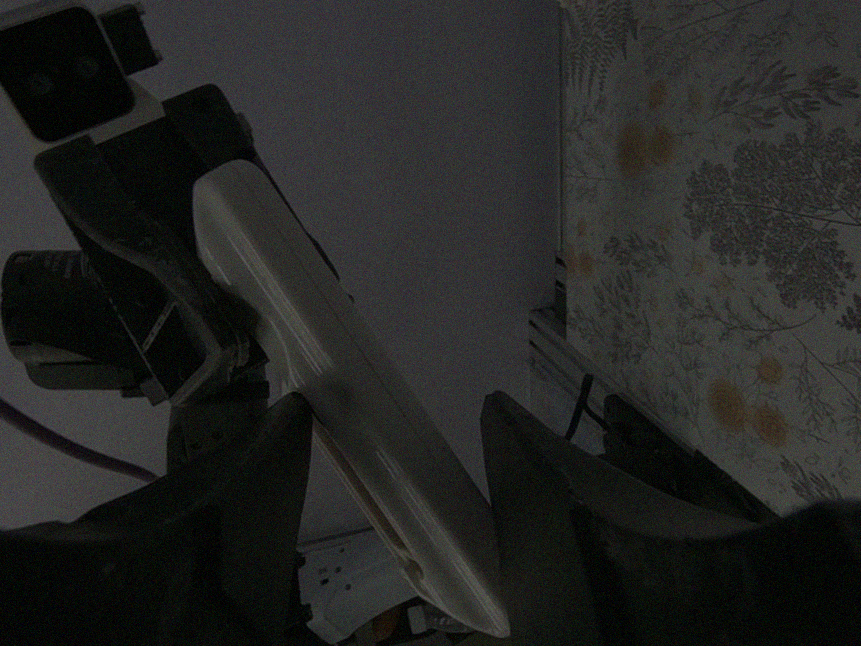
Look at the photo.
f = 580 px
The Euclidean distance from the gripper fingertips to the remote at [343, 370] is 0.025 metres.
